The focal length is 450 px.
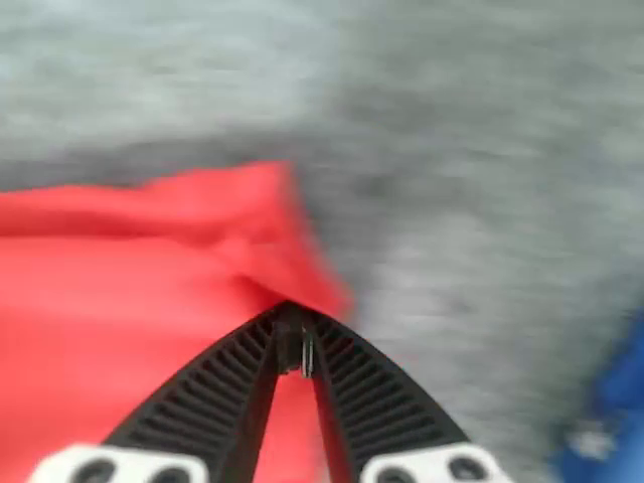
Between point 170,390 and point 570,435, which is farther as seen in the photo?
point 570,435

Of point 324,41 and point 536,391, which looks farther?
point 536,391

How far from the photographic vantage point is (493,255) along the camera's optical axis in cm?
14.9

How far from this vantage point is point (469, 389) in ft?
0.556

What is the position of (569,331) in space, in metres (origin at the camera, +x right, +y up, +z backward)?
(0.083, -0.031, -0.159)

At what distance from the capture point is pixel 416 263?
5.92 inches

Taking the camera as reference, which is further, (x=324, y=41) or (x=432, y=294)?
(x=432, y=294)

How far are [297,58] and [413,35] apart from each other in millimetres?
33

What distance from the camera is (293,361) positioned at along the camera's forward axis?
4.88 inches

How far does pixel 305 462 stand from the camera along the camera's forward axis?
0.170 metres

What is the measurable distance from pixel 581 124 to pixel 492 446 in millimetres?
124

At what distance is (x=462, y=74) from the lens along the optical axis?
0.129 meters

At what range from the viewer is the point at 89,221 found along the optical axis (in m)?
0.132

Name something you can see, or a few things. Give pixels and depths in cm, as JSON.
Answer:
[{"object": "red shirt", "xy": [151, 301], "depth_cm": 14.3}]

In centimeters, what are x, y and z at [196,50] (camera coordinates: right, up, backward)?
(-3.8, 5.4, -12.9)

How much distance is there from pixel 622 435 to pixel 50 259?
18.6 cm

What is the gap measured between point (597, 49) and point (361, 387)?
11.2cm

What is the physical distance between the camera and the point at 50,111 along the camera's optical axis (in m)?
0.137
